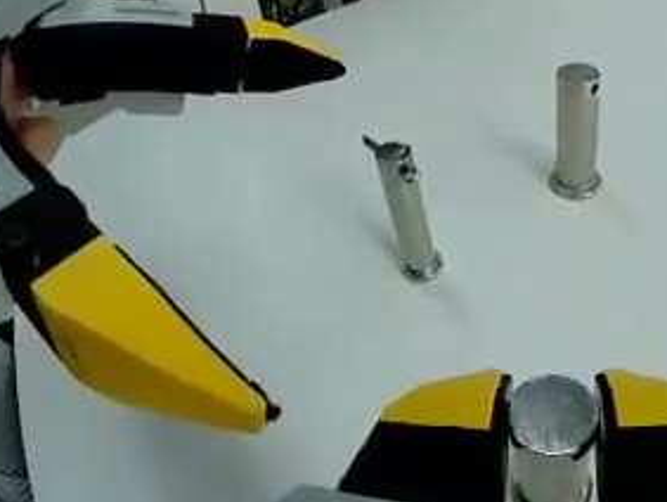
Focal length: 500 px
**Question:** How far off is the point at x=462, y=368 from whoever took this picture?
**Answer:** Depth: 177 millimetres.

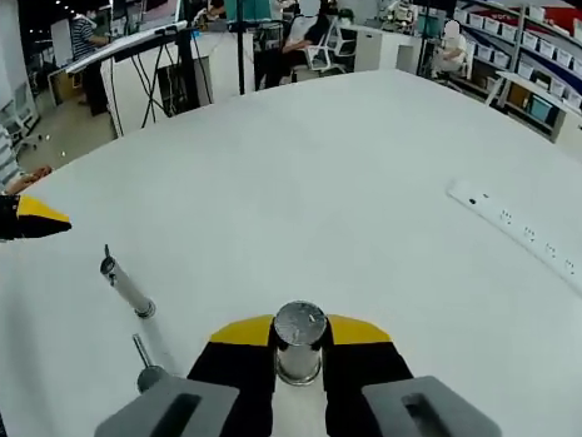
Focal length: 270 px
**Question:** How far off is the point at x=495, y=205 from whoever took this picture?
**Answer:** Depth: 285 millimetres.

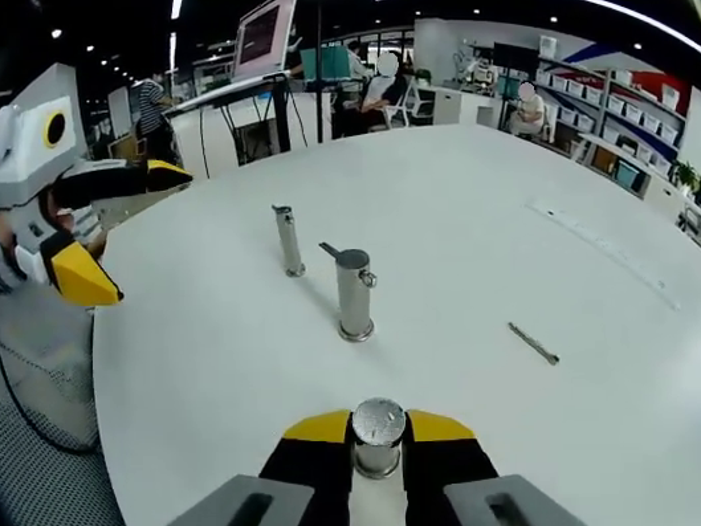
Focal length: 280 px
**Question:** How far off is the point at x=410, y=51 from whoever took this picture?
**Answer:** Depth: 4390 millimetres.

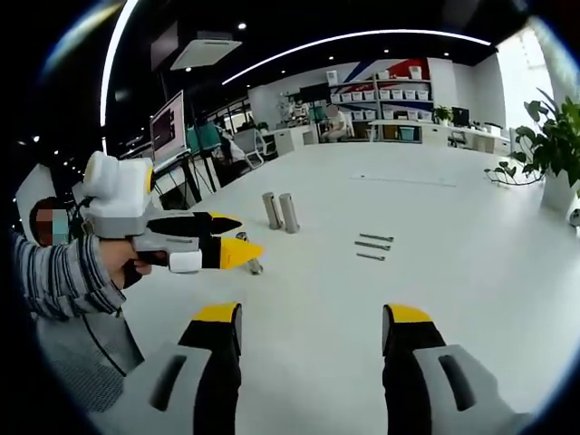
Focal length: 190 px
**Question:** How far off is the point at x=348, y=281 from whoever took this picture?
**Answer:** Depth: 213 millimetres.

